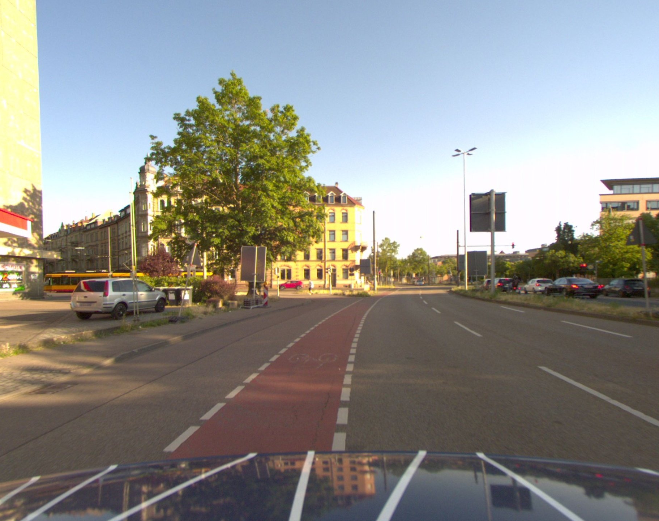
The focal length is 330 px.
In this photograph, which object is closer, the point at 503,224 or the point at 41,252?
the point at 503,224

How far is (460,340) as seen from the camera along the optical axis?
8.64 metres

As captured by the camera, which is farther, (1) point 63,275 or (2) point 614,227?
(1) point 63,275

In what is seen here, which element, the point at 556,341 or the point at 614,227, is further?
the point at 614,227

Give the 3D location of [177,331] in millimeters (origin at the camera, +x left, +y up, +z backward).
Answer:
(5075, -2364, -10453)

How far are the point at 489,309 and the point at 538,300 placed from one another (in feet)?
8.56

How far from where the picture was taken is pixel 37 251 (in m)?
26.8

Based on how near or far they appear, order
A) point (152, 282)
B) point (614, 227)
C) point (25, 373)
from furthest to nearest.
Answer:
point (614, 227) → point (152, 282) → point (25, 373)

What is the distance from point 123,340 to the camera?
8.78 meters

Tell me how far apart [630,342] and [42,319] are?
64.0 ft

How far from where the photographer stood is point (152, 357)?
25.0ft

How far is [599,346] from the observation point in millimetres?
7653

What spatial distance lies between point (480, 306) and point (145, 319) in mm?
16446

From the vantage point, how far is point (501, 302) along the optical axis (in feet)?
61.3

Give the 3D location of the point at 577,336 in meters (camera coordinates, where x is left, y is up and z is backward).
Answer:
(-6.42, -2.02, -8.86)

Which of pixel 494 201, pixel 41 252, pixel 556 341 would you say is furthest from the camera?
pixel 41 252

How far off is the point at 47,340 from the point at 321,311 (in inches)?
459

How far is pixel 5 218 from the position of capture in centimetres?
1340

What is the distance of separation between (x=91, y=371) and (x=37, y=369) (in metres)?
0.99

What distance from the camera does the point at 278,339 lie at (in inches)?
374

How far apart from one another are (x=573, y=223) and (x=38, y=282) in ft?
330

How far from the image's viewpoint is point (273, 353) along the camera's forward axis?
25.0 feet

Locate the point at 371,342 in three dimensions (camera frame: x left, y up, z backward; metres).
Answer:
(-1.06, -2.19, -8.69)
